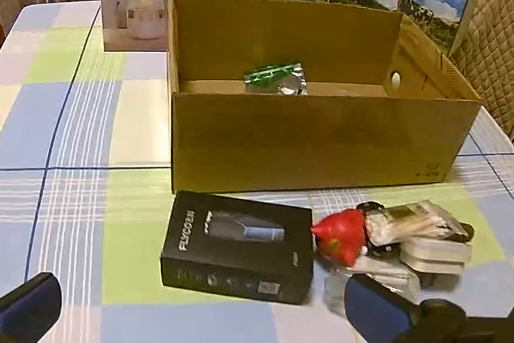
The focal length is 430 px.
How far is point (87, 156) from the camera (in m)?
0.491
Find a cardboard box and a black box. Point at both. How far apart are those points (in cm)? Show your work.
Cardboard box: at (320, 144), depth ≈ 41.9 cm
Black box: at (239, 249), depth ≈ 35.8 cm
Difference in the image plane ≈ 12.6 cm
Depth difference = 41.9 - 35.8 = 6.1 cm
Distance = sqrt(difference in the image plane^2 + depth difference^2) = sqrt(12.6^2 + 6.1^2) = 14.0 cm
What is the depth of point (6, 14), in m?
1.591
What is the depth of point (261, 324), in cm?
35.5
